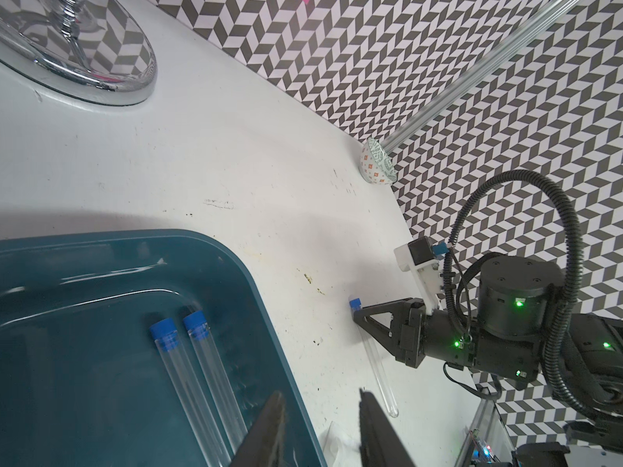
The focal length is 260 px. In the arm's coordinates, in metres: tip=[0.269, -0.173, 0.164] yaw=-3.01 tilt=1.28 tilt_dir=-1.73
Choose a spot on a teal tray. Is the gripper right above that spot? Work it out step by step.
Teal tray: pixel (36, 359)
Spot straight below the gripper: (156, 432)
Gap right in the picture ≈ -0.079 m
Gap up in the picture ≈ 0.028 m
Picture right, in the arm's axes = (cos(yaw), sin(yaw)) = (cos(-3.01), sin(-3.01)) = (-0.991, -0.131)
Picture up, in the arm's axes = (-sin(yaw), cos(yaw)) = (0.131, -0.991)
Move = gap right · picture right + gap up · picture up = -0.079 · (-0.991, -0.131) + 0.028 · (0.131, -0.991) = (0.082, -0.017) m
Goal = tip + move = (0.269, -0.173) + (0.082, -0.017) = (0.351, -0.190) m
Length of the move = √(0.082² + (-0.017)²) = 0.084 m
Lined up (within 0.02 m)? 0.084 ≥ 0.02, so no
